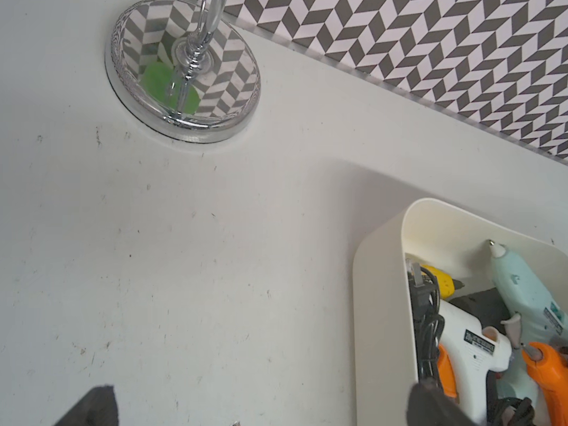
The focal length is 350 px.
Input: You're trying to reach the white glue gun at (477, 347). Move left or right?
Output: right
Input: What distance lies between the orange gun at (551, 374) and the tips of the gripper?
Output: 13.5 in
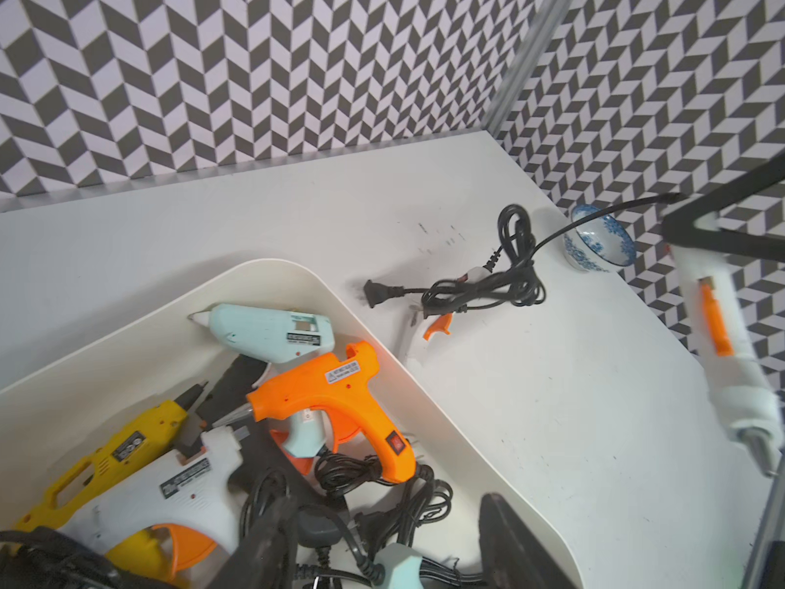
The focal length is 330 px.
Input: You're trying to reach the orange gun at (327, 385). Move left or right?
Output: left
